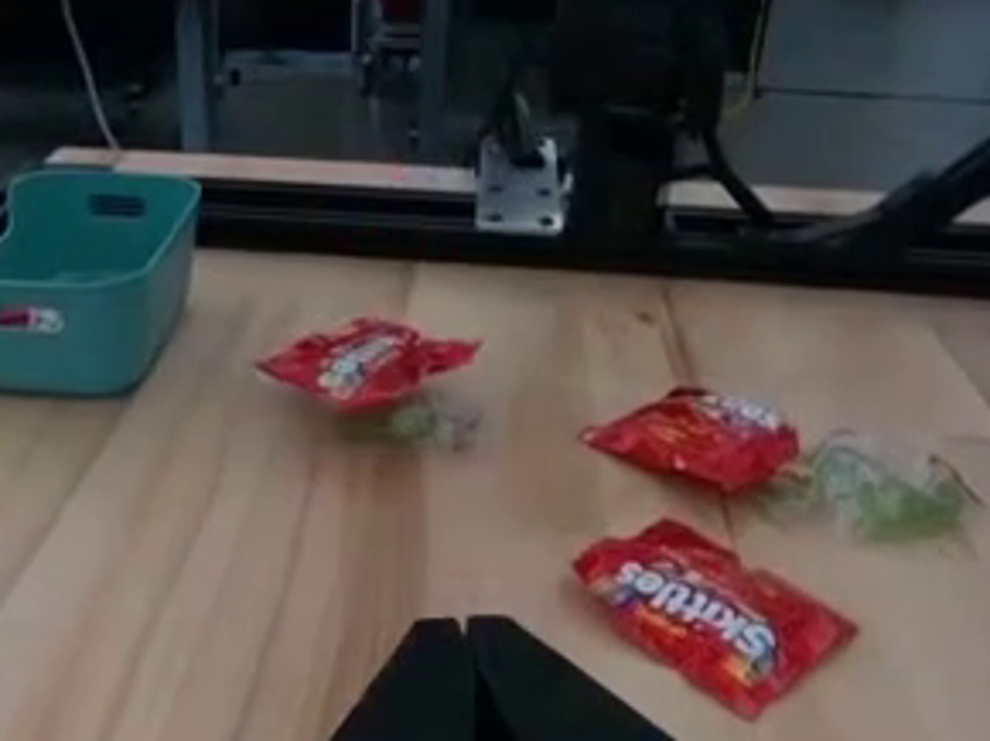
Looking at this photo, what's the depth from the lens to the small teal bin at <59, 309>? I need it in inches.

18.6in

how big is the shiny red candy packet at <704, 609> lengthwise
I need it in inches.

3.2in

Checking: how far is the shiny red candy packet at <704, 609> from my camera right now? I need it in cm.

36.6cm

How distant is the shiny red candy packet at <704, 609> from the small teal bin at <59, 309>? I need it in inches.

11.3in

